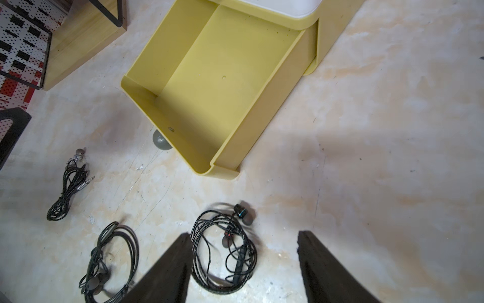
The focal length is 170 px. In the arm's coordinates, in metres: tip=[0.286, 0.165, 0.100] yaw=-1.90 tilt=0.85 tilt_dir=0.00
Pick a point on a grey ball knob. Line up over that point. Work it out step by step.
Grey ball knob: pixel (162, 146)
Going straight down, the gripper lands at: (275, 230)
Gap right in the image ≈ -0.134 m
Gap up in the image ≈ 0.088 m
Image right, in the arm's axes = (cos(yaw), sin(yaw)) = (cos(-1.90), sin(-1.90)) = (-0.323, -0.946)
Image up, in the arm's axes = (-sin(yaw), cos(yaw)) = (0.946, -0.323)
Move = gap right * image right + gap up * image up = -0.134 * (-0.323, -0.946) + 0.088 * (0.946, -0.323) = (0.127, 0.098) m
New position = tip + move = (0.286, 0.165) + (0.127, 0.098) = (0.413, 0.263) m
Distance to move = sqrt(0.127^2 + 0.098^2) = 0.160 m
Lined up to begin with (within 0.02 m)? 0.160 >= 0.02, so no
